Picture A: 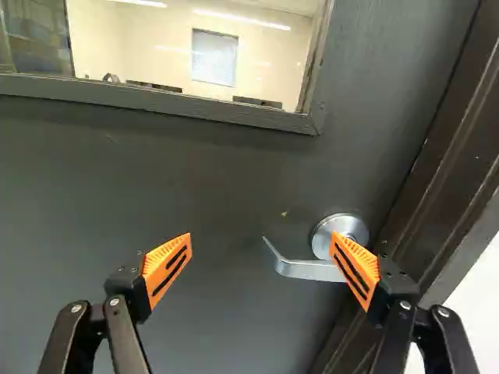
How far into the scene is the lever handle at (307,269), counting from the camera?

Approximately 22.3 centimetres.

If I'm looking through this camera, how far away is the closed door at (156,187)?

Approximately 25.0 centimetres.

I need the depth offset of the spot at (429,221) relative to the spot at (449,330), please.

Approximately 13.1 centimetres.

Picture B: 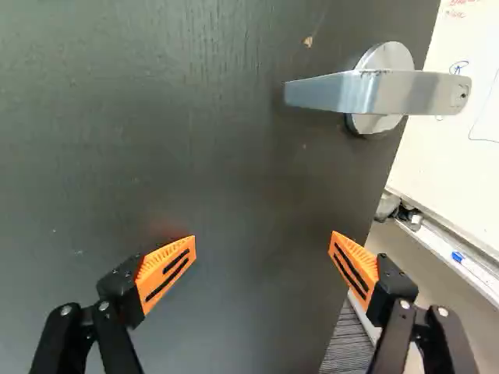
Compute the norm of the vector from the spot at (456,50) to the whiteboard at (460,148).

Approximately 26.1 centimetres.

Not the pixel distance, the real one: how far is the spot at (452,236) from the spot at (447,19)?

Approximately 59.8 centimetres.

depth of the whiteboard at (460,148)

Approximately 47.0 centimetres.

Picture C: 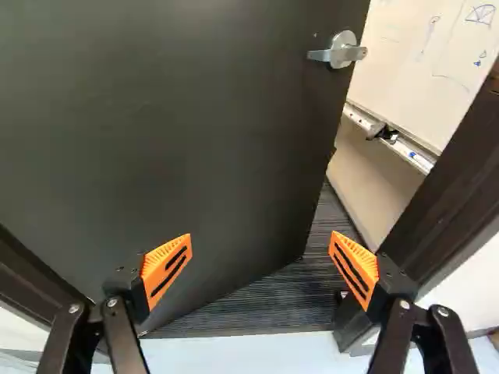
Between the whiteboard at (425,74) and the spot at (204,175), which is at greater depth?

The whiteboard at (425,74).

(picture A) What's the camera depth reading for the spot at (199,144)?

Approximately 22.9 centimetres.

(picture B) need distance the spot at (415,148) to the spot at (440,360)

Approximately 71.1 centimetres.

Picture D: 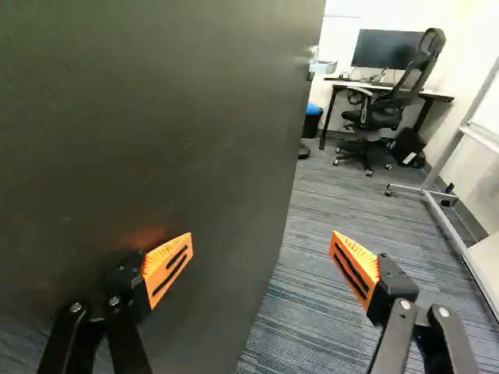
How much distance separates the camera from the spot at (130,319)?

Approximately 9.5 centimetres.

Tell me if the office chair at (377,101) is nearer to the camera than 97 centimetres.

No.

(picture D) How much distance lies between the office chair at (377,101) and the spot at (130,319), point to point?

Approximately 224.0 centimetres.

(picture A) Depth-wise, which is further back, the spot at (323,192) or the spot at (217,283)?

The spot at (217,283).

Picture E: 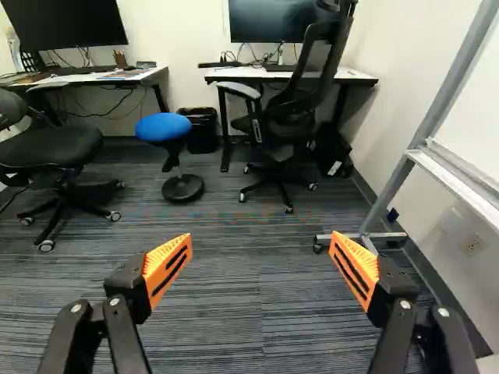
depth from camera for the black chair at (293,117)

Approximately 110.0 centimetres.

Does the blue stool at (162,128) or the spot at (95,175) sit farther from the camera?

The spot at (95,175).

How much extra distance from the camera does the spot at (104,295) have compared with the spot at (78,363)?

Approximately 84.6 centimetres.

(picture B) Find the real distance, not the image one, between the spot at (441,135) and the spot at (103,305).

Approximately 77.3 centimetres.

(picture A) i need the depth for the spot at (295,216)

Approximately 27.3 centimetres.

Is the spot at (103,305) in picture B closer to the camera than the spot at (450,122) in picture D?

Yes.

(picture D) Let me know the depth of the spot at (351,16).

Approximately 215.3 centimetres.

